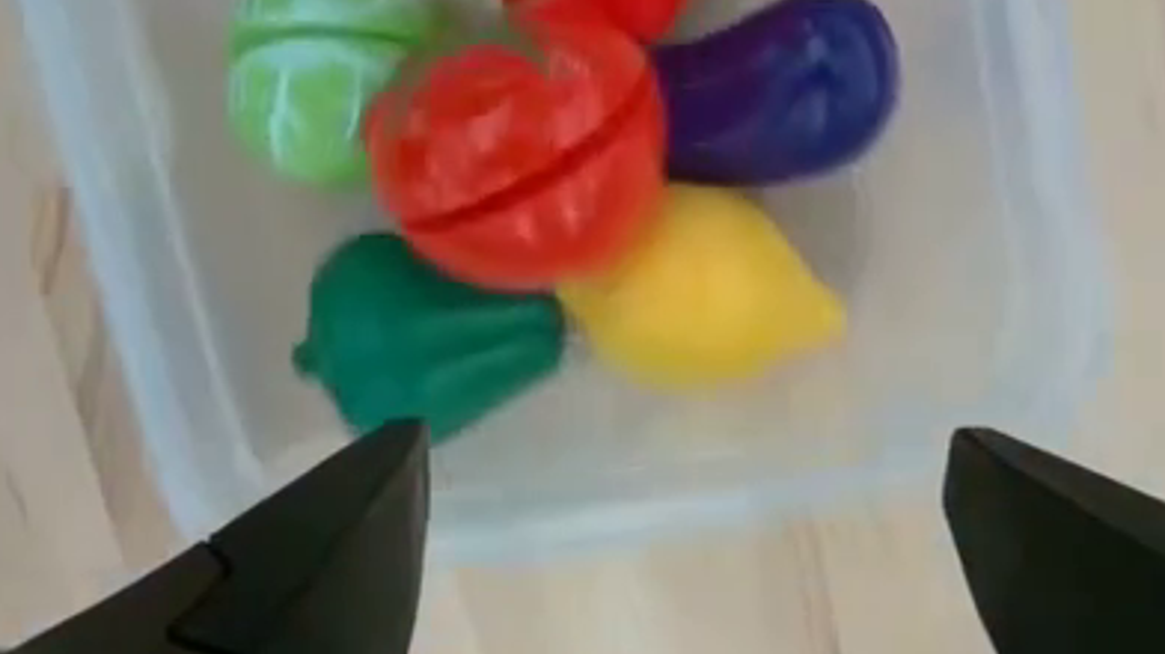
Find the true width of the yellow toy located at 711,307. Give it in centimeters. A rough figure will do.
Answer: I'd estimate 4 centimeters.
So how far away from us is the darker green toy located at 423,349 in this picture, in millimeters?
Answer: It's roughly 193 millimeters from the lens.
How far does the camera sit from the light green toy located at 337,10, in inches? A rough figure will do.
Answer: 7 inches, roughly.
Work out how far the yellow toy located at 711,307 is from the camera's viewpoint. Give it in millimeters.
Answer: Roughly 187 millimeters.
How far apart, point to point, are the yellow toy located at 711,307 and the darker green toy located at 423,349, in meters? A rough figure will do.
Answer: 0.06 meters or so.
